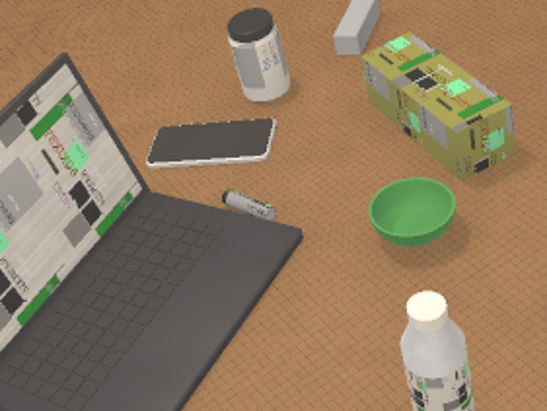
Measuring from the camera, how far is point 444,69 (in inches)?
43.50

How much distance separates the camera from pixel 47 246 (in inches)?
40.82

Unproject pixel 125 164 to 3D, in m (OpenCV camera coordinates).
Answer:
(-0.167, -0.046, 1.119)

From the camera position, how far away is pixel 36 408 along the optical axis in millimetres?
941

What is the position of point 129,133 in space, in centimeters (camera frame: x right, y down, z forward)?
(-18.4, -9.2, 126.4)

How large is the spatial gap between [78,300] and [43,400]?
0.128m

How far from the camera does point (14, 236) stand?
39.53 inches

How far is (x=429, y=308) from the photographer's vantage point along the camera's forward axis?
0.760 m

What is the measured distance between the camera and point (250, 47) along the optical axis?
1.189m

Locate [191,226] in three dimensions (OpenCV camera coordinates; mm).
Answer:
(-90, 23, 1085)

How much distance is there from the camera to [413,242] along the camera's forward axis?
98.0 cm

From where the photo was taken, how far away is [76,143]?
106.4 centimetres

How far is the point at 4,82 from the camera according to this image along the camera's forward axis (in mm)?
1427
